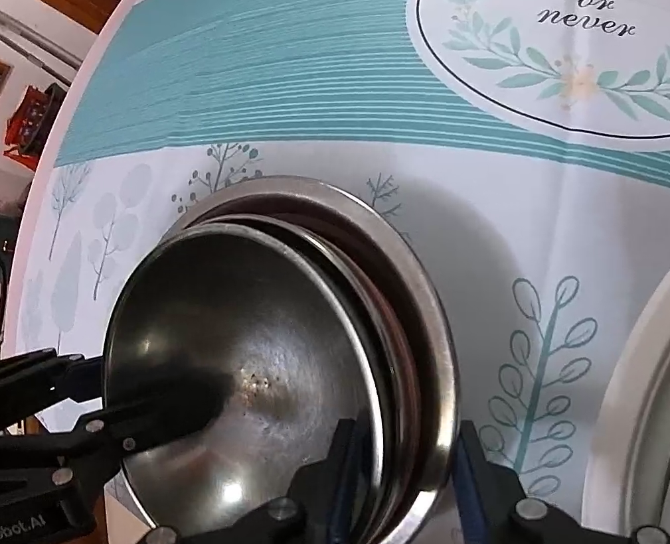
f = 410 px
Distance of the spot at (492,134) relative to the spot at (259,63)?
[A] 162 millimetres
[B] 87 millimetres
A
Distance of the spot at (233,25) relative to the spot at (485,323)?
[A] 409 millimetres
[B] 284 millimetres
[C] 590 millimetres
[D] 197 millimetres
B
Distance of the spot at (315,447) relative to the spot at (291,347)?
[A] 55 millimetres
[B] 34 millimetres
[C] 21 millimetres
B
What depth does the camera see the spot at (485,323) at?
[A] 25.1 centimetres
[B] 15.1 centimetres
B
